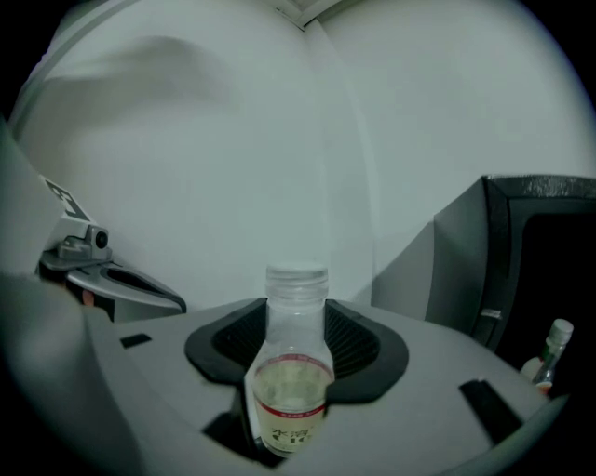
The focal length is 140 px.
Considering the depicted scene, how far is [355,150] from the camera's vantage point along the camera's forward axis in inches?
16.39

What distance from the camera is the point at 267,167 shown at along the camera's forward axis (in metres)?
0.344

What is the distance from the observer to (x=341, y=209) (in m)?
0.460

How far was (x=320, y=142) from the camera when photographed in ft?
1.615

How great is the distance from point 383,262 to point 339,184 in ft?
1.005

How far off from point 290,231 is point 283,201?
3.42 inches

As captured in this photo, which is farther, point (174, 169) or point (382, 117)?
point (382, 117)

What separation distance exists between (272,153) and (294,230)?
0.224 metres

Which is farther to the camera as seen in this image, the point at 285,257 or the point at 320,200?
the point at 320,200

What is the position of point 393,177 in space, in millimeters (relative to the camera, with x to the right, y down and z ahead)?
(307, -184, 381)

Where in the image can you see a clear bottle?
(294, 377)

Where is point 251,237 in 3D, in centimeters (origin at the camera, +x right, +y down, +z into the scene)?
(-10.5, 0.7, 31.3)

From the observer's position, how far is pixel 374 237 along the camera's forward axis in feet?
1.317

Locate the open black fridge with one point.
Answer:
(545, 250)

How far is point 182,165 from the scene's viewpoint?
209mm

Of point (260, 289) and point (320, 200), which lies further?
point (320, 200)

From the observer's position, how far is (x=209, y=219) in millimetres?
251

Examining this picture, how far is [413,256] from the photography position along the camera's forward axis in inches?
13.92

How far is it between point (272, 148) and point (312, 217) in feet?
0.786
